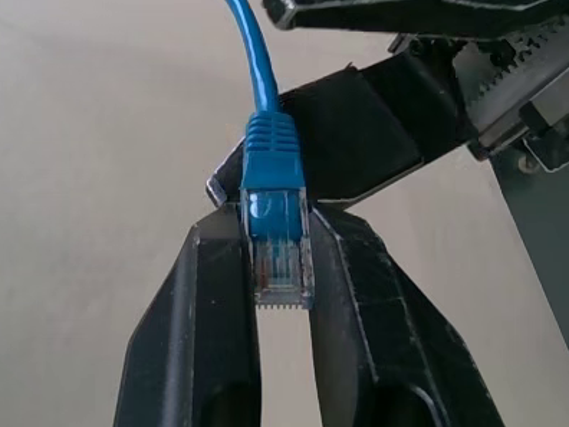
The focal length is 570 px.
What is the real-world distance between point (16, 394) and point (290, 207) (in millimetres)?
91

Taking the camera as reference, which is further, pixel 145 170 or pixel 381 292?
pixel 145 170

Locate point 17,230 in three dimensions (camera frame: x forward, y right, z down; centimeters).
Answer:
(17.2, -8.4, 0.6)

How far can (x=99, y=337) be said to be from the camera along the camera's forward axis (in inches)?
6.08

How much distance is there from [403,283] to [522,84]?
66mm

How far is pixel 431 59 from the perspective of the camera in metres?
0.14

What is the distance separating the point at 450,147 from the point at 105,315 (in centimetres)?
10.3

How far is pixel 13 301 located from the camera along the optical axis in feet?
0.50

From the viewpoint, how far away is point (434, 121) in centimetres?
13.1

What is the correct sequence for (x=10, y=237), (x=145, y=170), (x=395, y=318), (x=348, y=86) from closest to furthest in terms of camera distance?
(x=395, y=318)
(x=348, y=86)
(x=10, y=237)
(x=145, y=170)

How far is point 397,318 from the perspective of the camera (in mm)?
68

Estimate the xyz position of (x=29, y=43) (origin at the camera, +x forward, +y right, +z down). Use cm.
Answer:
(24.9, -11.8, -7.9)

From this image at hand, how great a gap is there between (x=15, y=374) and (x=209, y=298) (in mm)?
97

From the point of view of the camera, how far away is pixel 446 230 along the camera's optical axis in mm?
242

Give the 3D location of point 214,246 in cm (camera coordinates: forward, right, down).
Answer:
(7.6, -0.9, 0.4)

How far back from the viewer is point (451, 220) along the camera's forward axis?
24.9 cm

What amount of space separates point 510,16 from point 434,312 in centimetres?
4.0

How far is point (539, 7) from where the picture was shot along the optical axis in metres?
0.08

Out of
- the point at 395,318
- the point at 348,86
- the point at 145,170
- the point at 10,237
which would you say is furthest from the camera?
the point at 145,170

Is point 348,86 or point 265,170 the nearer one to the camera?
point 265,170

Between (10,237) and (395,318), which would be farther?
(10,237)

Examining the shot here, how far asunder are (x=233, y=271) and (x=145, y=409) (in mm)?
20

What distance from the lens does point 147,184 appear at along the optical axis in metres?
0.21
